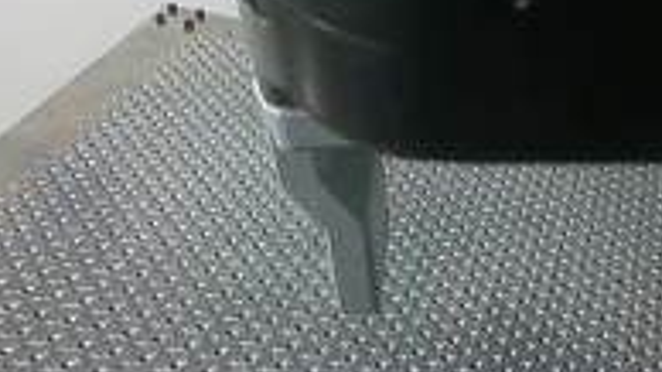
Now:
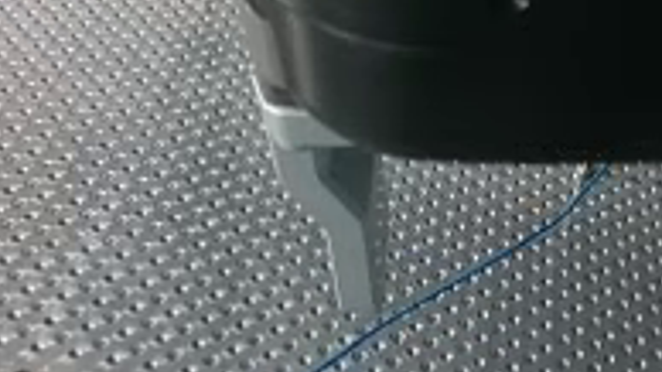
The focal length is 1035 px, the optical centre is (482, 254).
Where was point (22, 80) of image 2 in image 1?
[170, 246]
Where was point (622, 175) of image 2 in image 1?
out of view
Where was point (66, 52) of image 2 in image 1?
[213, 222]
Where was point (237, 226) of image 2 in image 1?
out of view
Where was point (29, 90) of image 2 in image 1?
[174, 258]
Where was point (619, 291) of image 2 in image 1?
out of view
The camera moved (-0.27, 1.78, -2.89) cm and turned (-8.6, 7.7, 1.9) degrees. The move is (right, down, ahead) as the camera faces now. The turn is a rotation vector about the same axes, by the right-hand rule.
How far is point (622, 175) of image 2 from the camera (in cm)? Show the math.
In image 1: out of view, so can't triangulate
Depth by eye ≈ 77.7 cm
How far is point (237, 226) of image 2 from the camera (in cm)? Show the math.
In image 1: out of view, so can't triangulate
Depth by eye ≈ 65.8 cm
